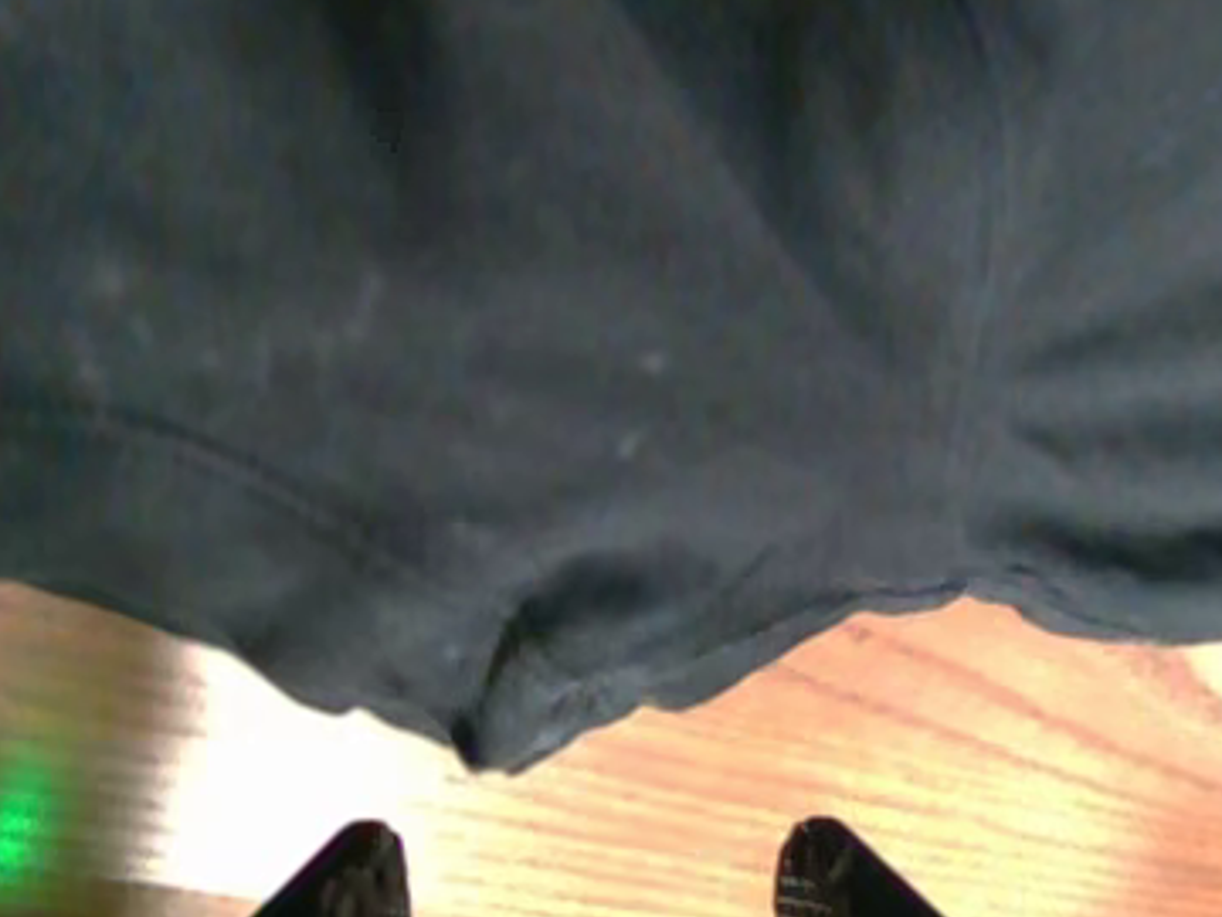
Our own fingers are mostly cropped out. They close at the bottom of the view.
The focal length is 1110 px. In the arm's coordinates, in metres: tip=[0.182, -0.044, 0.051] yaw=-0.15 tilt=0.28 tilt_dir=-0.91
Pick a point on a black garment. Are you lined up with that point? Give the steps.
Black garment: at (592, 276)
Where the gripper would land: (488, 444)
Offset right in the picture ≈ 0.014 m
Offset up in the picture ≈ 0.023 m
Picture right, in the arm's axes = (cos(yaw), sin(yaw)) = (cos(-0.15), sin(-0.15)) = (0.989, -0.149)
Picture up, in the arm's axes = (-sin(yaw), cos(yaw)) = (0.149, 0.989)
Move = offset right · picture right + offset up · picture up = 0.014 · (0.989, -0.149) + 0.023 · (0.149, 0.989) = (0.017, 0.021) m
Target = tip + move = (0.182, -0.044) + (0.017, 0.021) = (0.199, -0.023) m
Length of the move = √(0.017² + 0.021²) = 0.027 m
Lined up (within 0.02 m)? 0.027 ≥ 0.02, so no
